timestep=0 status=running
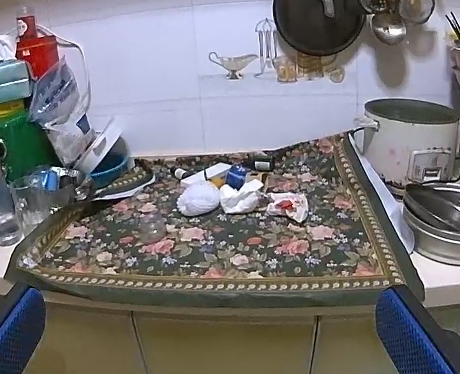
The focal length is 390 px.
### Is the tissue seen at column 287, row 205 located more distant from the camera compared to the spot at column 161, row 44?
No.

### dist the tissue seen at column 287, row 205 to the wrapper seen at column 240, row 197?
About 11.1 centimeters.

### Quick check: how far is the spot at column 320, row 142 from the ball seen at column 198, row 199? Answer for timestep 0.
About 41.7 centimeters.

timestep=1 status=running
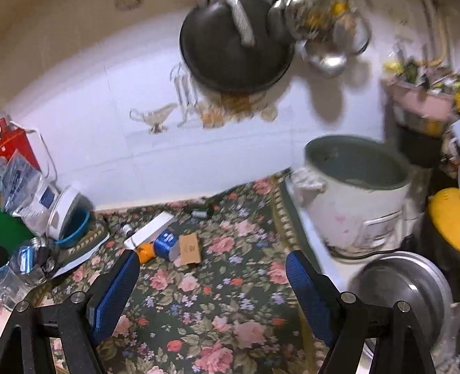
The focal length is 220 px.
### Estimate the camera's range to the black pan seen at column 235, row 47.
About 34.6 centimeters.

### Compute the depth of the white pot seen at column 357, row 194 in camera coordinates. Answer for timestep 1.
About 30.8 centimeters.

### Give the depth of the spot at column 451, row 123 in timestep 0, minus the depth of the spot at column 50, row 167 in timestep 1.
22.2 centimeters.

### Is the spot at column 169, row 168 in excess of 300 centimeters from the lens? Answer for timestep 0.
No.

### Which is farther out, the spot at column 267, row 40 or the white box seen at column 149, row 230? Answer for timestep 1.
The white box seen at column 149, row 230.

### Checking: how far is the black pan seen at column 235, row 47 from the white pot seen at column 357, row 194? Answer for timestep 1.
About 33.9 centimeters.

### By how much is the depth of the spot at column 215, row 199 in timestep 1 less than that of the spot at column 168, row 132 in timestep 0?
50.7 centimeters.

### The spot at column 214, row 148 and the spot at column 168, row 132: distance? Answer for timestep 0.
About 14.1 centimeters.

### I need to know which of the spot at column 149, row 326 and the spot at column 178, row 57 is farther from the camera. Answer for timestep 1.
The spot at column 178, row 57.

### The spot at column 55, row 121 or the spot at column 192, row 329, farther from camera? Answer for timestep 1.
The spot at column 55, row 121.

